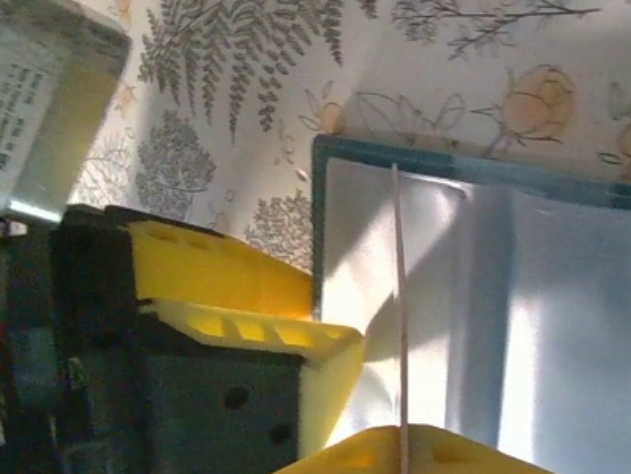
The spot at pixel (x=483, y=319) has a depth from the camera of 14.7 cm.
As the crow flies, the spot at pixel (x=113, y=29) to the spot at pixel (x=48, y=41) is 1.2 cm.
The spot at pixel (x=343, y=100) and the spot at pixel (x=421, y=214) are 5.0 cm apart.
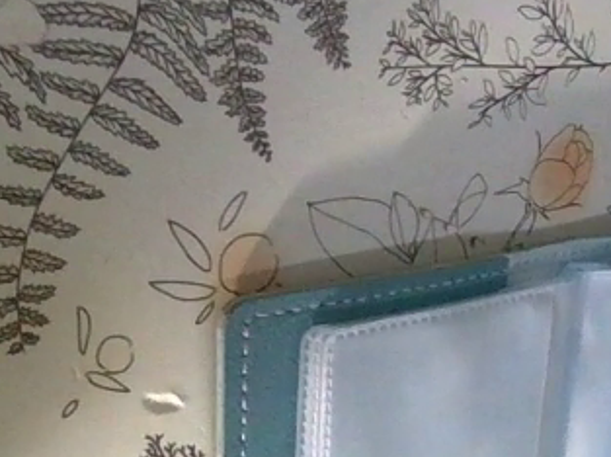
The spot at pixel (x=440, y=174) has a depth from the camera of 13.7 cm.
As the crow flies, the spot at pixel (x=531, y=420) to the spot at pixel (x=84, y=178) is 10.1 cm.
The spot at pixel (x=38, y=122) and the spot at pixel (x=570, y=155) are 10.6 cm apart.
